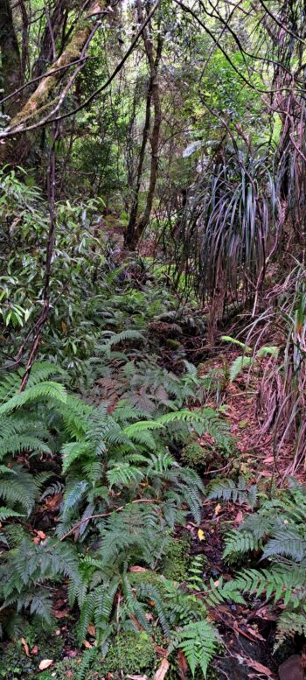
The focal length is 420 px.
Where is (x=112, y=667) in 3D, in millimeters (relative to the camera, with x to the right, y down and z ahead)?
(-152, 1220, 1562)

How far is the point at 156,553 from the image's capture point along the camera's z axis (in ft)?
6.45

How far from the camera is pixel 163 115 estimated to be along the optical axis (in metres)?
6.47

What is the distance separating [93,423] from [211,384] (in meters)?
1.19

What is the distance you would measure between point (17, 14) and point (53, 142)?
662 cm

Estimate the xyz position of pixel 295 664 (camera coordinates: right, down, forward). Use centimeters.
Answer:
(54, 123, 158)

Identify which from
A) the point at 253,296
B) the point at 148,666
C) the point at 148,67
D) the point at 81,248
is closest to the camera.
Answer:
the point at 148,666

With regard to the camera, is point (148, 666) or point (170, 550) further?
point (170, 550)

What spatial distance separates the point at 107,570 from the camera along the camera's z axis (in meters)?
1.84

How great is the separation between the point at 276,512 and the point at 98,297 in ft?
9.24

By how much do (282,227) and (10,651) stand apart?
289 centimetres

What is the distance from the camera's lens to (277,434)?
104 inches

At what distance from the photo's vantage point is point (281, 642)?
5.26ft

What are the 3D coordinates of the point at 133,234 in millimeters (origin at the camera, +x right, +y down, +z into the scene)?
(-294, -1566, 6246)

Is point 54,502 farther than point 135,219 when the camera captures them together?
No

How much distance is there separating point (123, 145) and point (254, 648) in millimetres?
6397

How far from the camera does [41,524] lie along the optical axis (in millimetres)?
2150

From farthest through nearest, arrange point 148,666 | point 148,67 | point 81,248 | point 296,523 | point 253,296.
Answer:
point 148,67 → point 253,296 → point 81,248 → point 296,523 → point 148,666

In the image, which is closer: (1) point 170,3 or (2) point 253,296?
(2) point 253,296

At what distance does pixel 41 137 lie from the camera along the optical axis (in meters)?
4.62

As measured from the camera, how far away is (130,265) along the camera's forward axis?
5.40 meters

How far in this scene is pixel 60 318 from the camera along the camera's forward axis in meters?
2.47

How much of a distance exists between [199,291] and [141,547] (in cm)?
232
